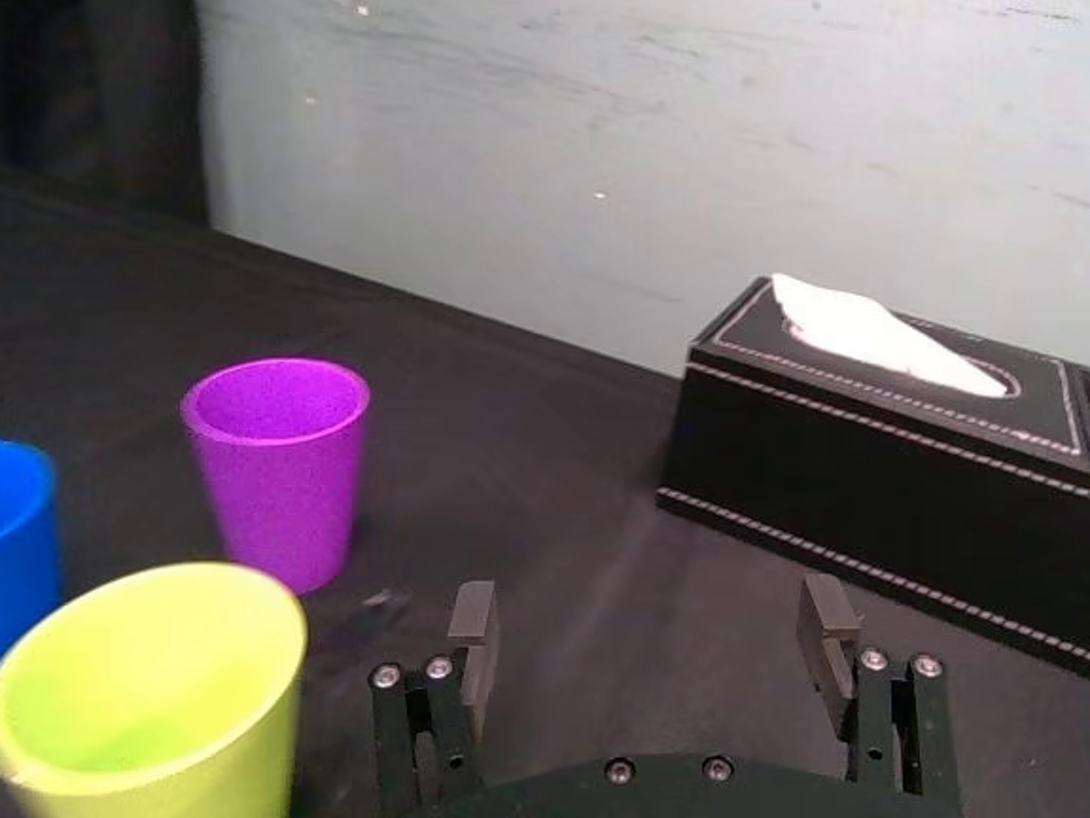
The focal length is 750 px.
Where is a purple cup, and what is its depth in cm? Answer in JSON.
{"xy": [277, 425], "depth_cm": 32.0}
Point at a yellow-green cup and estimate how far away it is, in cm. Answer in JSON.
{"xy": [146, 703], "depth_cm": 20.5}
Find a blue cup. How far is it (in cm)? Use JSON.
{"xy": [23, 557], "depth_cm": 21.3}
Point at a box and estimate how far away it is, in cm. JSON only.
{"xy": [1030, 515], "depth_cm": 30.6}
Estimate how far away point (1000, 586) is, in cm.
32.3
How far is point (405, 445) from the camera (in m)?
0.410
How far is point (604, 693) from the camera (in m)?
0.284
